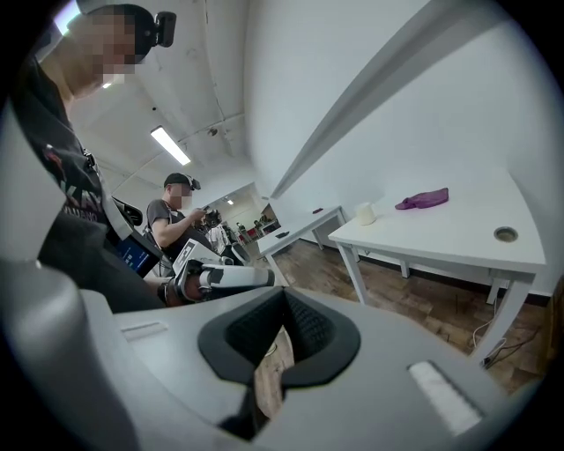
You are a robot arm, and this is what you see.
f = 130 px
**How far is the spot at pixel (248,188) from me, looking through this camera? A rough figure will do. Spell it out.**
three hundred ninety-nine centimetres

**Looking at this photo, is the spot at pixel (270,204) farther from the camera than the spot at pixel (281,183)?**
yes

**what depth is the spot at pixel (177,221) at
A rough figure will do. Spell it out.**
seventy-one centimetres

**Is the spot at pixel (310,283) in excess of 400 centimetres from the lens?**
no

**distance from camera to the spot at pixel (358,225)? A rough figure will do. Spell it out.**
sixty-two centimetres

**Range to the spot at pixel (393,210)? A rough figure will do. Spell it out.**
fifty-five centimetres

